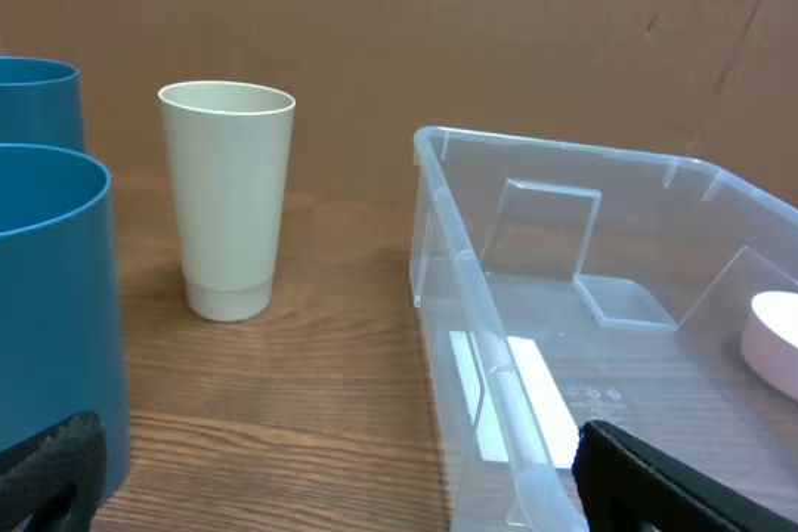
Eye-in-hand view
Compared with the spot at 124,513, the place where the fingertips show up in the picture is higher.
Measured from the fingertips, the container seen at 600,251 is 432 mm away.
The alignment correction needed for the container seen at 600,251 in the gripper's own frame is 241 mm to the right and 113 mm down.
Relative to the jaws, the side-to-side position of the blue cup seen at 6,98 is 206 mm to the left.
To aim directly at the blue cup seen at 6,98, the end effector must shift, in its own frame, up.
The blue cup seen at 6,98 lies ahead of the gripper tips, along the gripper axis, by 235 mm.
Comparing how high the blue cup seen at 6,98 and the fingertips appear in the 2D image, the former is higher.
